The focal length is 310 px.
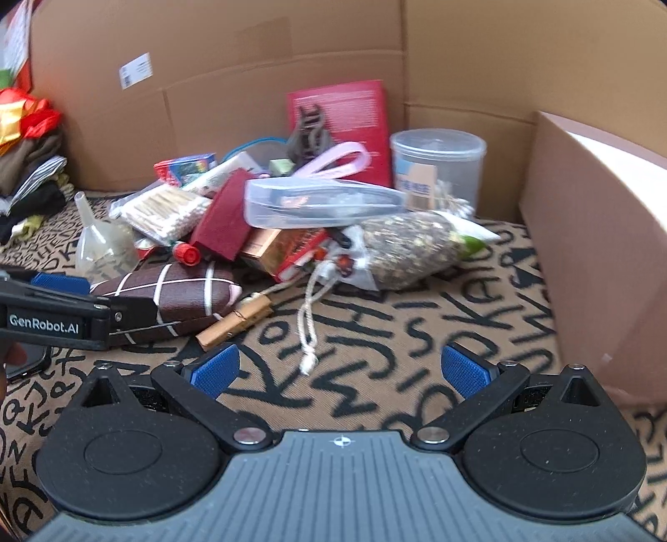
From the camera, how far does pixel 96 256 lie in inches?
10.26

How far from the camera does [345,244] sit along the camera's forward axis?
224 mm

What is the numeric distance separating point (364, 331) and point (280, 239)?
0.309ft

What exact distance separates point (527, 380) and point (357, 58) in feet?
1.104

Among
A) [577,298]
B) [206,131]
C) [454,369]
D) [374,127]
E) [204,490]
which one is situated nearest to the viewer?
[204,490]

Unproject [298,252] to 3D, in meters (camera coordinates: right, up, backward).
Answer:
(-0.035, 0.014, -0.247)

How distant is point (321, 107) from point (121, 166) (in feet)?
1.411

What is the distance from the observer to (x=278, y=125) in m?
0.353

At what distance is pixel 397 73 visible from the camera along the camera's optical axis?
0.285 m

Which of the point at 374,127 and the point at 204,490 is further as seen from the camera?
the point at 374,127

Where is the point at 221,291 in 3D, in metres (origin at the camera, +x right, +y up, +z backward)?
(-0.085, -0.015, -0.208)

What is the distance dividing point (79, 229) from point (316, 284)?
1.460 feet

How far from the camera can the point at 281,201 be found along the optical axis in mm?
191

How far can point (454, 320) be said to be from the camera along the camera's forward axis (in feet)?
0.677

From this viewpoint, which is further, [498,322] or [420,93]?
[420,93]

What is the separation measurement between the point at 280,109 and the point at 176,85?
17.3 cm

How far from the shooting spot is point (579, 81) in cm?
21.3

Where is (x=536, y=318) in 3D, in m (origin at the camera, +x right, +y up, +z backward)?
(0.145, -0.037, -0.201)

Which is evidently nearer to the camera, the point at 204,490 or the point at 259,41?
the point at 204,490

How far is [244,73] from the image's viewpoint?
0.315m

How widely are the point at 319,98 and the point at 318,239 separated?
0.504 ft

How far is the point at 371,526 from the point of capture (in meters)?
0.034

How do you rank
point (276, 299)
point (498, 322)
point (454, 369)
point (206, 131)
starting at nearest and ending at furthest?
1. point (454, 369)
2. point (498, 322)
3. point (276, 299)
4. point (206, 131)
